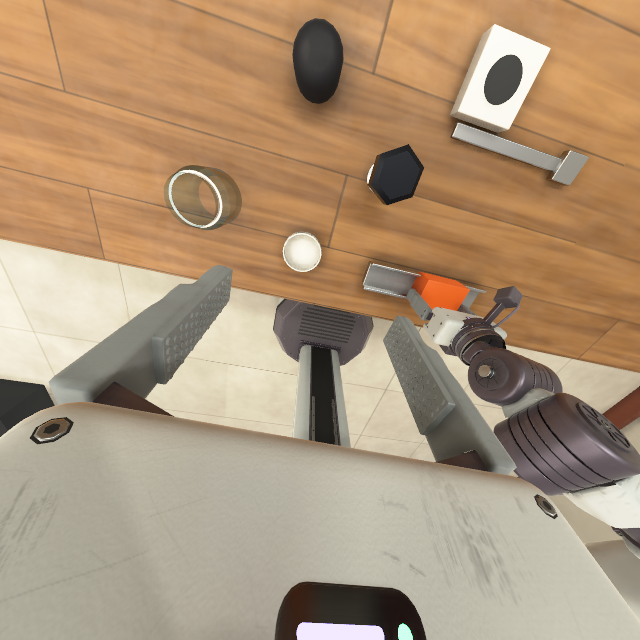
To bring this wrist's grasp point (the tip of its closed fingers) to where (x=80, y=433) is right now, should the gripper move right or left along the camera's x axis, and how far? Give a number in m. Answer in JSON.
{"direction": "left", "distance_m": 0.034}

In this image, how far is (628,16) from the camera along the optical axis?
1.034 ft

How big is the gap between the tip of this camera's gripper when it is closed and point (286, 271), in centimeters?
36.6

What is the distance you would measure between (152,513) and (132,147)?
21.61 inches

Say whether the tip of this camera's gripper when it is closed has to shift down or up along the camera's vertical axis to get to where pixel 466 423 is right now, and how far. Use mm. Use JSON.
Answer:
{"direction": "down", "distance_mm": 45}

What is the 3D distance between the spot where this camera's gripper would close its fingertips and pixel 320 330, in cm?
103.6

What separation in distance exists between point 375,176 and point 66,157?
51.3 cm

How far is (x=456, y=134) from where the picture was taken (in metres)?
0.371

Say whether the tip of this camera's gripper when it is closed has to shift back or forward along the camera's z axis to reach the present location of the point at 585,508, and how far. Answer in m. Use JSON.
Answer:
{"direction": "forward", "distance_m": 0.076}

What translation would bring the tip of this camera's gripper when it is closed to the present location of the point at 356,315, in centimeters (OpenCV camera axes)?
(18.6, -1.5, 99.4)

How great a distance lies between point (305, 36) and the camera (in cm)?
27.5

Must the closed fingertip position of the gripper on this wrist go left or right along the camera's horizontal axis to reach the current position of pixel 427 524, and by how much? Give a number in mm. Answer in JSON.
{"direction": "right", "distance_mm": 22}

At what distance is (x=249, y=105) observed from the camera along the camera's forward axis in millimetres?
355

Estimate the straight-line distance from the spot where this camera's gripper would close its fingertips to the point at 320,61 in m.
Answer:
0.343

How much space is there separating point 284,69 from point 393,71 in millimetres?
161

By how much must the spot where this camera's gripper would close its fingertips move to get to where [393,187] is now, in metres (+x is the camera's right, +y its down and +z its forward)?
(0.109, -0.183, 0.182)

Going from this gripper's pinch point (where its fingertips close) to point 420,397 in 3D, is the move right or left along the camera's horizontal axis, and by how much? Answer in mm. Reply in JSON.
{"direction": "right", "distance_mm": 50}

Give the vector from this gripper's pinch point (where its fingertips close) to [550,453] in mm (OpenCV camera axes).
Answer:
(216, 131, 65)

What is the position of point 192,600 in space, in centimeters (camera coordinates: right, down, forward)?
(-1.4, 3.2, 2.6)

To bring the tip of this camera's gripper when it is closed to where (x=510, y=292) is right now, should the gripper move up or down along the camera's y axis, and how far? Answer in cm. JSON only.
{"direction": "up", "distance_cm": 3.2}
